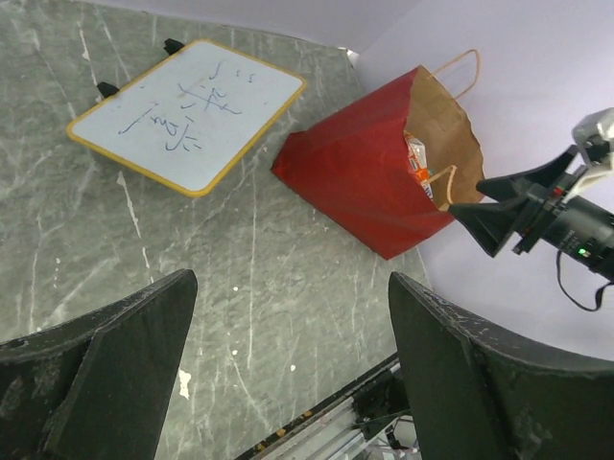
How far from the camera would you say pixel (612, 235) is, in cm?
Its depth is about 35.5 cm.

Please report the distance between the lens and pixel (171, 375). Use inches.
About 5.0 in from the camera.

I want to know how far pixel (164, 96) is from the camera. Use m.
Approximately 0.532 m.

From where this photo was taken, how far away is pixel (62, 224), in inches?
Its depth is about 18.3 in.

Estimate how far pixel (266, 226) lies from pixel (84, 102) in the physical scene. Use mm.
My estimate is 323 mm.

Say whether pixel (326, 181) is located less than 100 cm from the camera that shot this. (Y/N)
Y.

